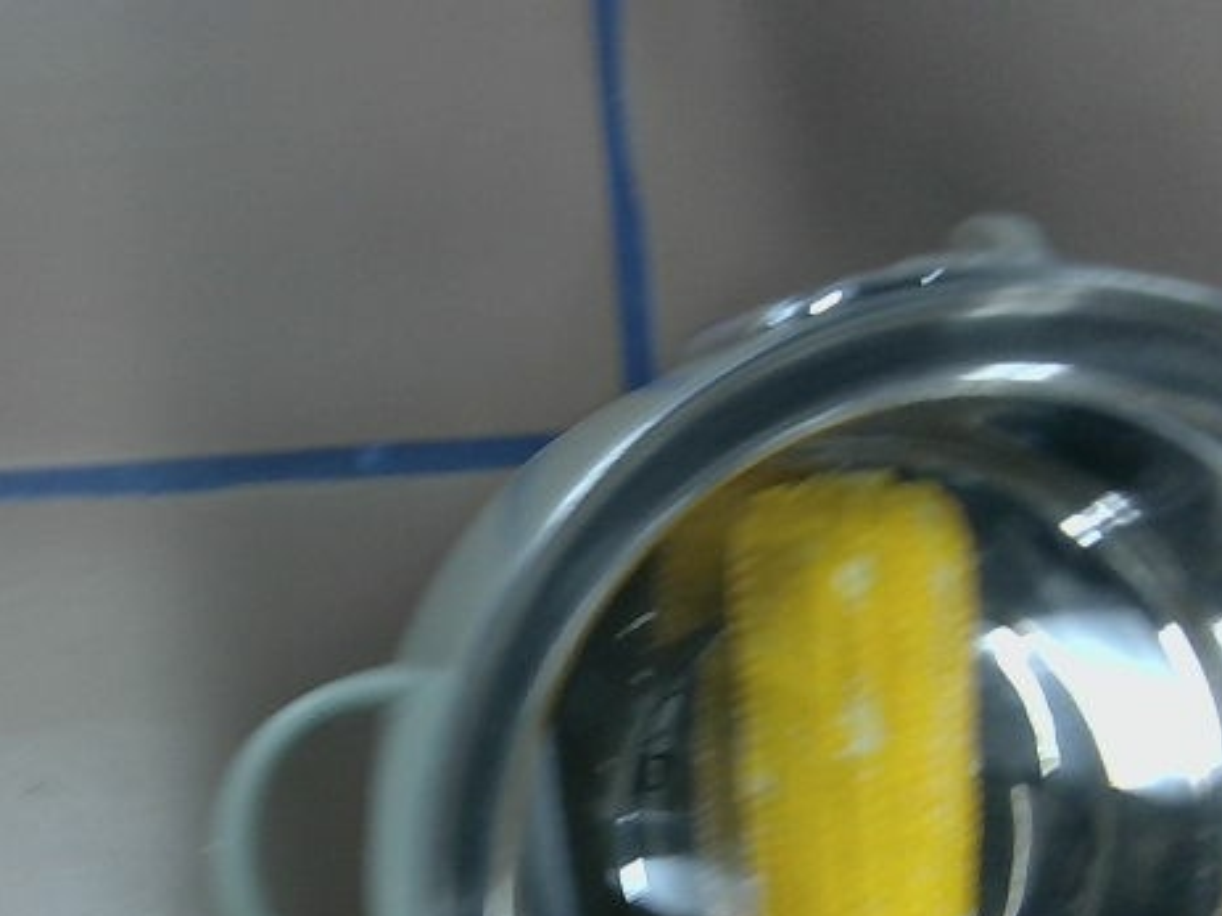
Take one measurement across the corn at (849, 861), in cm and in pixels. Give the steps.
True size ≈ 5.9 cm
Edges: (743, 863), (975, 860)
Apparent size = √((975 - 743)² + (863 - 860)²) = 232 px
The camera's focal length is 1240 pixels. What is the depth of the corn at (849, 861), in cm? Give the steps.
Distance = focal length × true size / apparent size = 1240 × 5.9 / 232 = 31.5 cm
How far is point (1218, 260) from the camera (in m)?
0.346
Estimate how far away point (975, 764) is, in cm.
34.9
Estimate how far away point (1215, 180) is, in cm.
34.5
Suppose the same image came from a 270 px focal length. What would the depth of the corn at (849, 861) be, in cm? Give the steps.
Distance = focal length × true size / apparent size = 270 × 5.9 / 232 = 6.9 cm
